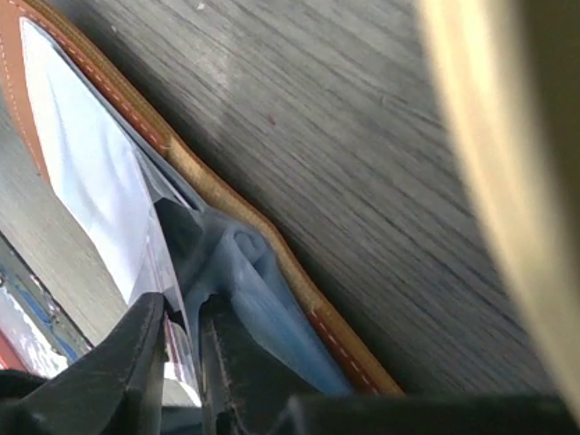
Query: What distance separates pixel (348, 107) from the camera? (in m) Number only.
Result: 0.088
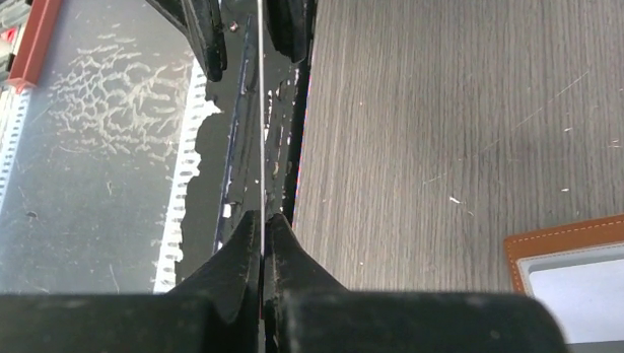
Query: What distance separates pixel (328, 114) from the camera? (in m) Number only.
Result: 0.339
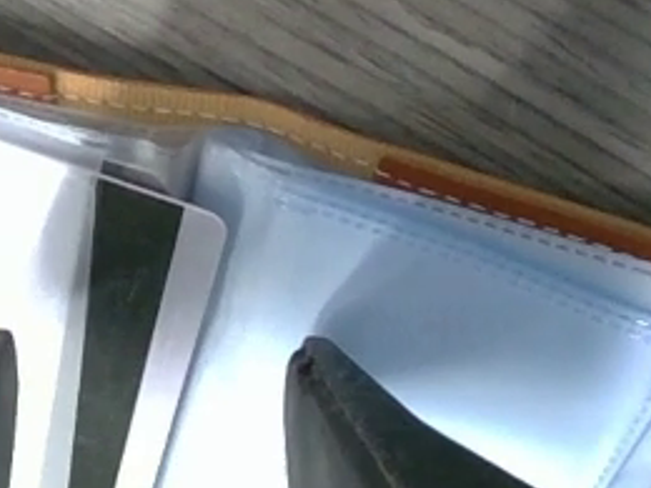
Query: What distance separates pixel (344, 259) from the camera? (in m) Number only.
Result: 0.136
